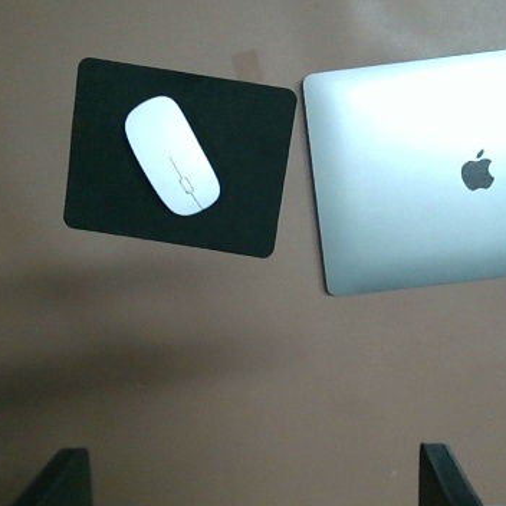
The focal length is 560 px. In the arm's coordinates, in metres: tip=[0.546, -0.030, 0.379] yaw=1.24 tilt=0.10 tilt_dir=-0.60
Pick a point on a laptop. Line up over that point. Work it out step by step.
Laptop: pixel (482, 166)
Going straight down, the gripper lands at: (293, 240)
Error right in the image ≈ 0.178 m
Error up in the image ≈ 0.070 m
Image right, in the arm's axes = (cos(yaw), sin(yaw)) = (cos(1.24), sin(1.24)) = (0.325, 0.946)
Image up, in the arm's axes = (-sin(yaw), cos(yaw)) = (-0.946, 0.325)
Move = error right × image right + error up × image up = 0.178 × (0.325, 0.946) + 0.070 × (-0.946, 0.325) = (-0.008, 0.191) m
New position = tip + move = (0.546, -0.030) + (-0.008, 0.191) = (0.538, 0.161) m
Distance to move = √((-0.008)² + 0.191²) = 0.191 m
Lined up before the move (within 0.02 m)? 0.191 ≥ 0.02, so no
